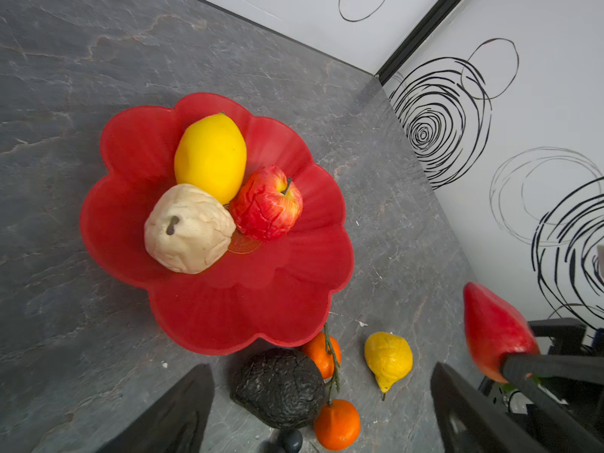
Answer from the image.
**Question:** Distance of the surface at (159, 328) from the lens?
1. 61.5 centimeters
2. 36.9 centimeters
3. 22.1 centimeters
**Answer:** 3.

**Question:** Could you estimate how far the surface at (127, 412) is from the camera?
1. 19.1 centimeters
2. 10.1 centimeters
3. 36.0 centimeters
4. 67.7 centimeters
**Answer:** 1.

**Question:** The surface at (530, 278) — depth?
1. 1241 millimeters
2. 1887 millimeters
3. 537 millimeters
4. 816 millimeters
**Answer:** 3.

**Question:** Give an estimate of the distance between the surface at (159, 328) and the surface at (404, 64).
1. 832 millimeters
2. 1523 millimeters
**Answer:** 1.

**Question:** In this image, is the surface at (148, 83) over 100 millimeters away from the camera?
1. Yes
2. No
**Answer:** 1.

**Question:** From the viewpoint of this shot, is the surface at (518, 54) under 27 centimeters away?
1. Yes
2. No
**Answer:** 2.

